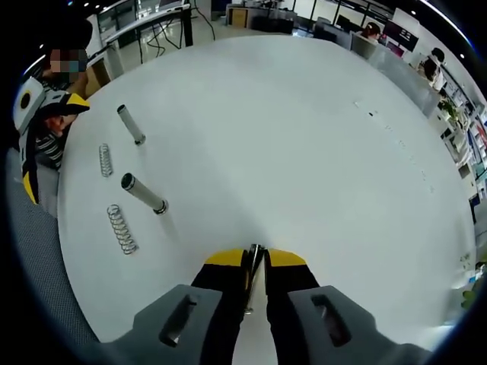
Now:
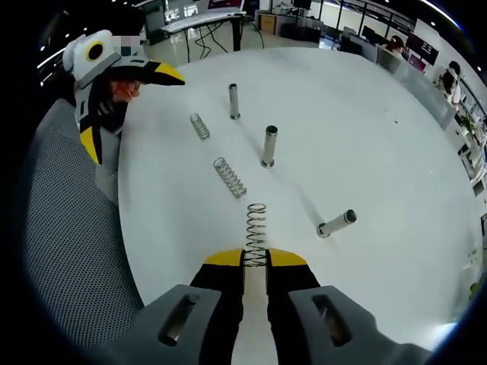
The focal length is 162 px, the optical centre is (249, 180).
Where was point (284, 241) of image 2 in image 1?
hidden
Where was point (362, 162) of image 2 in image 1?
[308, 187]
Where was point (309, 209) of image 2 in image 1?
hidden
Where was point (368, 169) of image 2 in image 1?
[318, 198]
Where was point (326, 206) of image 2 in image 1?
hidden
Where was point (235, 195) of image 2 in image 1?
[125, 251]
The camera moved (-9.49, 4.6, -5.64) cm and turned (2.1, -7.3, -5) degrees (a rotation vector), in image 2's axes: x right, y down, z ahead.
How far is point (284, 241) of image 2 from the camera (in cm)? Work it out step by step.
Same point in image 1: hidden, so can't triangulate
Estimated depth ≈ 15.3 cm
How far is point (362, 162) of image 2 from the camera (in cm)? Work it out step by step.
Same point in image 1: (308, 187)
Lens distortion: too large to triangulate
Estimated depth ≈ 20.0 cm
